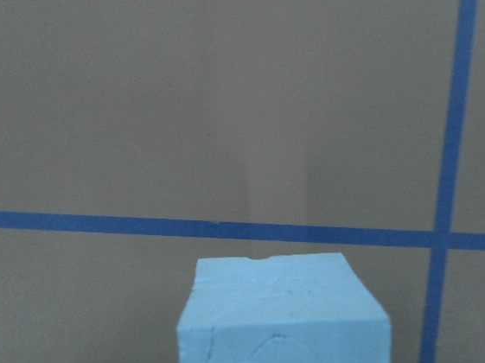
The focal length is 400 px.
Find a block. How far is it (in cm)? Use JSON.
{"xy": [281, 315], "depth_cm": 12.6}
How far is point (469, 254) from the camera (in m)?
0.238
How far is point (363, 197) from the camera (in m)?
0.234
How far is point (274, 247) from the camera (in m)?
0.236
